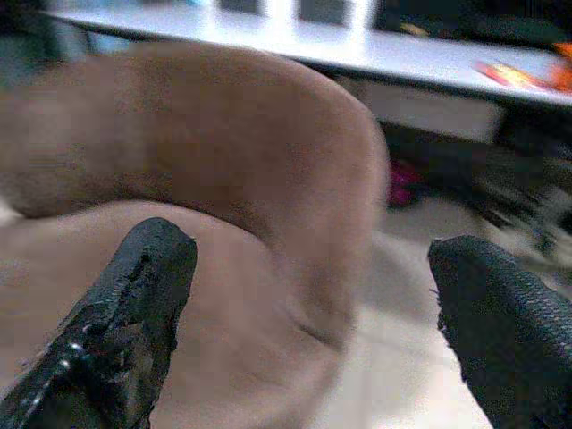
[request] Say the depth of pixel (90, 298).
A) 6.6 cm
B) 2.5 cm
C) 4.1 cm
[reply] A)
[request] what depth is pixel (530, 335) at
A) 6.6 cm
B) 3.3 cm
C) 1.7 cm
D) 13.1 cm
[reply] A)
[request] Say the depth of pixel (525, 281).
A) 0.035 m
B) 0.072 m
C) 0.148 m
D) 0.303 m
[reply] B)
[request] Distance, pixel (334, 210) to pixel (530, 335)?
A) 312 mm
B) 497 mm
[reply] B)
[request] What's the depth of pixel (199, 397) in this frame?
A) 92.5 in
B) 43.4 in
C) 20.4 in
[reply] C)
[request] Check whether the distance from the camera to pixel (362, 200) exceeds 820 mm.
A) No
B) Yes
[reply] A)
